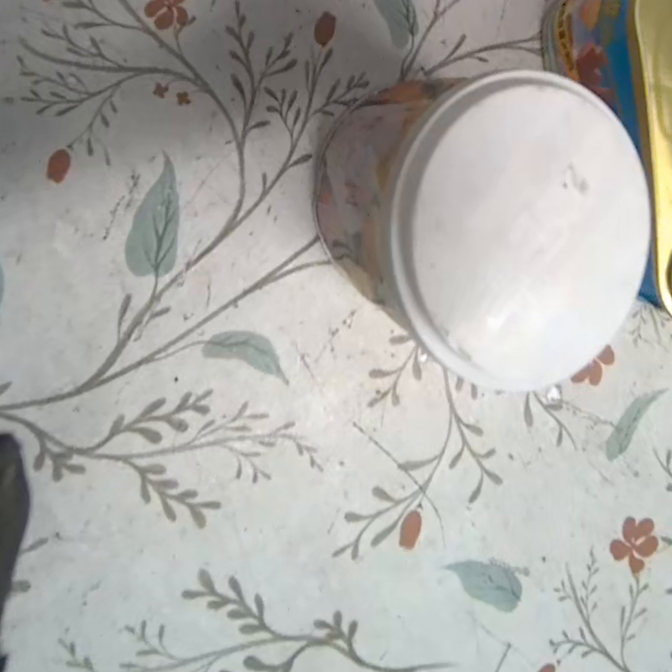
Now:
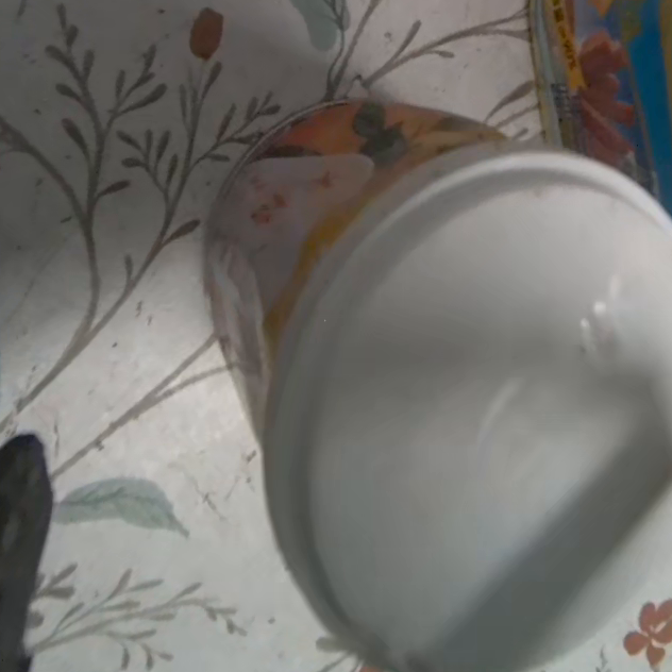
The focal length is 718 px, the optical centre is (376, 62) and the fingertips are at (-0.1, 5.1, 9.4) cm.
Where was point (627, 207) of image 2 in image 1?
[592, 107]
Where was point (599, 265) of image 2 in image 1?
[575, 136]
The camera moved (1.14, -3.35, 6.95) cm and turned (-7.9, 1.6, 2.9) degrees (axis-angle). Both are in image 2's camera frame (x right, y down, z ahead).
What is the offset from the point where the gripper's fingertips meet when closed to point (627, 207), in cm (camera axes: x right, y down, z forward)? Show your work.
Match in image 1: (592, 107)
Lens distortion: small
Corrected for the turn = (592, 107) rotated by (7.9, -1.6, -2.9) degrees = (570, -3)
Parallax in y = -3 - 207 = -210 px
Pixels from centre = -3 - 62 = -65 px
Depth = (focal length * move down - pixels from centre * move ahead) / parallax = (718 * (-3.35) - (-65) * 6.95) / (-210) = (-2405.3 - (-451.75)) / (-210) = -1953.55 / (-210) = 9.3 cm
Right of the camera = (x - centre x) * depth / focal length = (627 - 376) * 9.3 / 718 = 3.3 cm
Down from the camera = (y - centre y) * depth / focal length = (207 - 62) * 9.3 / 718 = 1.9 cm
Offset = (right, down, depth) - fingertips = (3.3, 1.9, 9.3) - (-0.1, 5.1, 9.4) = (3.4, -3.2, -0.1) cm
Between the fingers? no
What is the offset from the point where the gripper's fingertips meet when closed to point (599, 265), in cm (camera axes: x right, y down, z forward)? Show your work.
Match in image 1: (575, 136)
Lens distortion: small
Corrected for the turn = (575, 136) rotated by (7.9, -1.6, -2.9) degrees = (554, 27)
Parallax in y = 27 - 265 = -238 px
Pixels from centre = 27 - 62 = -35 px
Depth = (focal length * move down - pixels from centre * move ahead) / parallax = (718 * (-3.35) - (-35) * 6.95) / (-238) = (-2405.3 - (-243.25)) / (-238) = -2162.05 / (-238) = 9.1 cm
Right of the camera: about 2.8 cm
Down from the camera: about 2.4 cm
Offset = (right, down, depth) - fingertips = (2.8, 2.4, 9.1) - (-0.1, 5.1, 9.4) = (2.9, -2.7, -0.3) cm
Between the fingers? no
